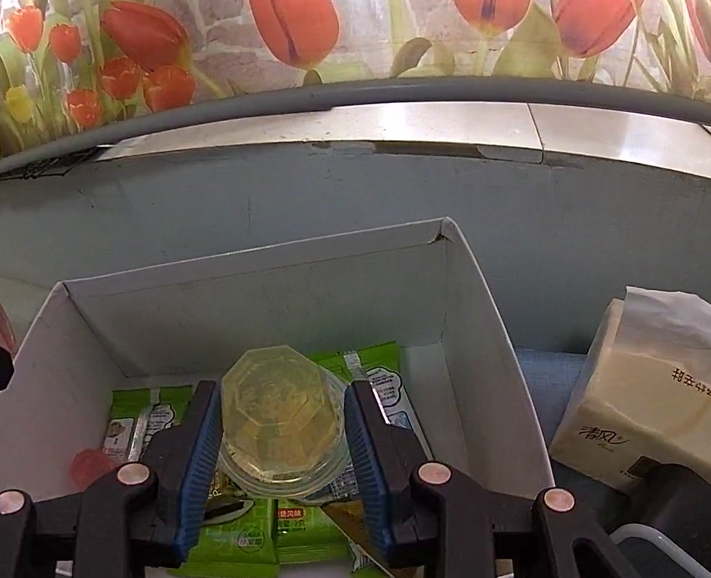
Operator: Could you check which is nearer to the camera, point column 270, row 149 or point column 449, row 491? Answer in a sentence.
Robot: Point column 449, row 491 is closer to the camera.
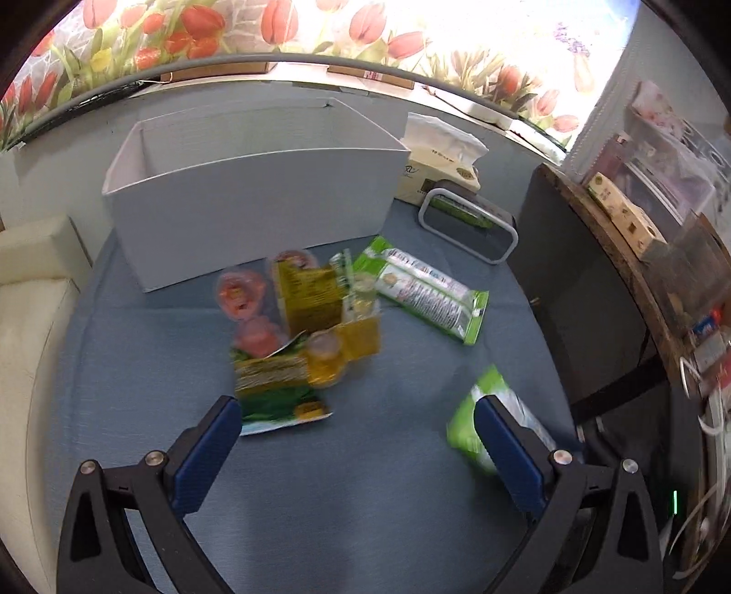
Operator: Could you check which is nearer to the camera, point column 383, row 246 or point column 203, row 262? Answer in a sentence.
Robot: Point column 203, row 262 is closer to the camera.
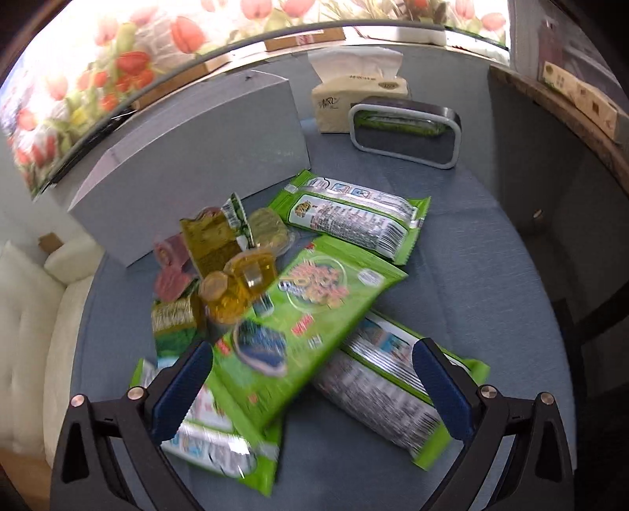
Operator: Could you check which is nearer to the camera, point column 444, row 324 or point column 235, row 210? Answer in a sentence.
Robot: Point column 444, row 324 is closer to the camera.
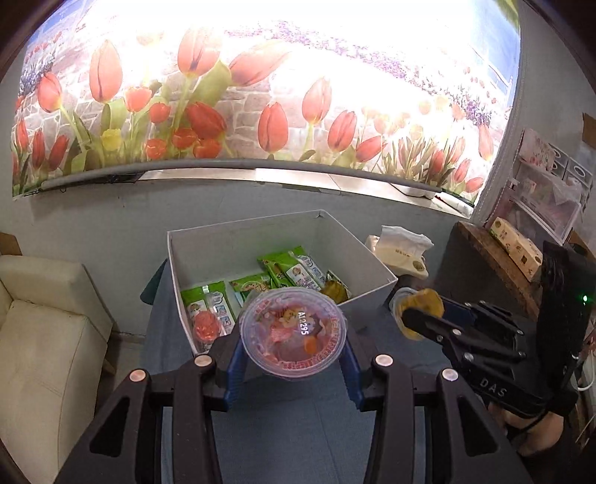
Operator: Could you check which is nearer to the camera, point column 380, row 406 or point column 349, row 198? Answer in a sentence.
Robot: Point column 380, row 406 is closer to the camera.
